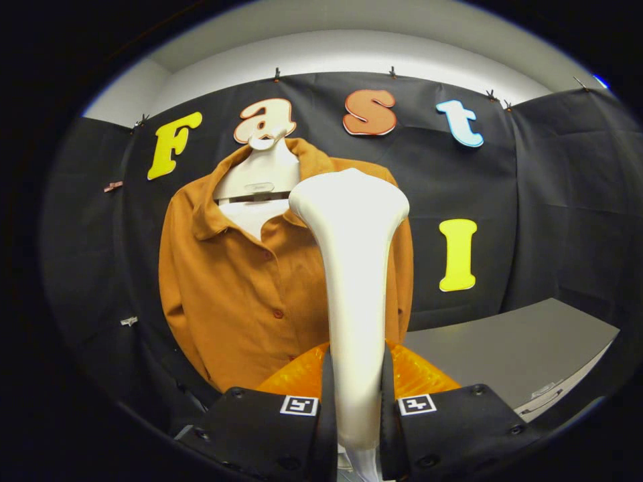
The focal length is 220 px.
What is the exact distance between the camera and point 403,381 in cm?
7.7

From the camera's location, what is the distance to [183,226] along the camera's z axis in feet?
1.101

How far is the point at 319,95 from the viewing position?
75.9 centimetres

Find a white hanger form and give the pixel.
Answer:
(261, 175)

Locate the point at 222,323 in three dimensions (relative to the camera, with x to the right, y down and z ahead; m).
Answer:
(-0.177, 0.157, 0.325)

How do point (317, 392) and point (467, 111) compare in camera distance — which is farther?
point (467, 111)

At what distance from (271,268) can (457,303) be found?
86.5 centimetres

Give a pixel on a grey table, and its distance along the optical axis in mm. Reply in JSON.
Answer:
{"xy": [516, 349], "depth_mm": 243}

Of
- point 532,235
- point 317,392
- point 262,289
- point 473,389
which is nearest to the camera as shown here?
point 473,389

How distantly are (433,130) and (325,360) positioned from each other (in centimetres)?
100.8

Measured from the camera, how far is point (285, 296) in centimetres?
30.9

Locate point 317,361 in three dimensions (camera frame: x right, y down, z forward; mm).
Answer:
(-5, 77, 106)

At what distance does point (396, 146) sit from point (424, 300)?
0.729 metres

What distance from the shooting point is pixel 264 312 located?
314 millimetres

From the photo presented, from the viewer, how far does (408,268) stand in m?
0.348

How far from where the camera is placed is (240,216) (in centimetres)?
32.7

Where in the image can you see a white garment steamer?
(353, 268)

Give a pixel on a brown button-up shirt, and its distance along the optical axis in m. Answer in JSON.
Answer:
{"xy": [241, 288], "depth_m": 0.324}

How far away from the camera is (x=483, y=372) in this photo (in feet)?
0.733

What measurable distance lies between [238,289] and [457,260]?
827 millimetres
